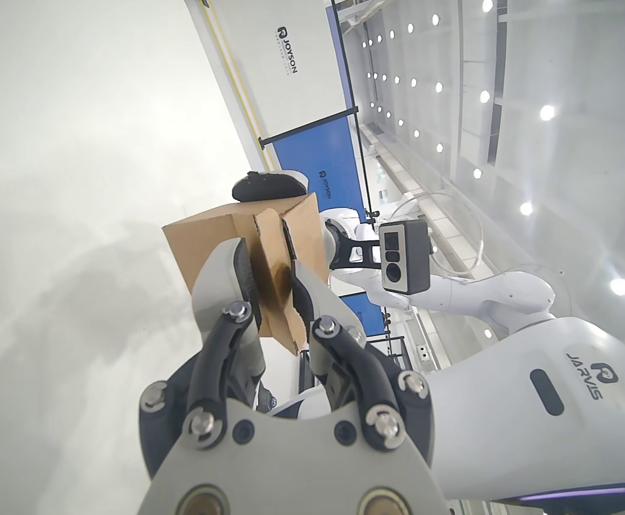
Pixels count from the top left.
1. Is the separation between the carton at (206, 240) and the camera under 7cm? Yes or no?
no
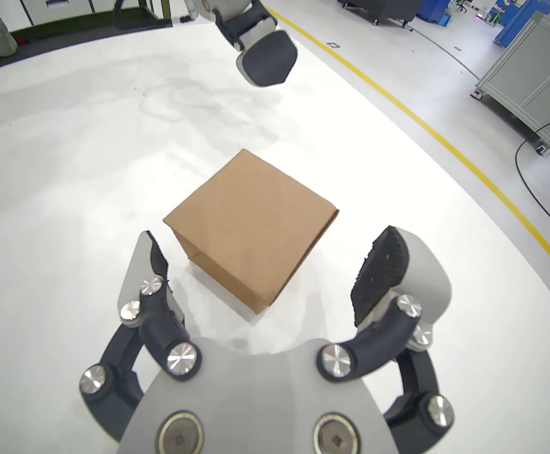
2. Is the separation between the carton at (253, 232) and the camera under 20cm? Yes or no?
yes
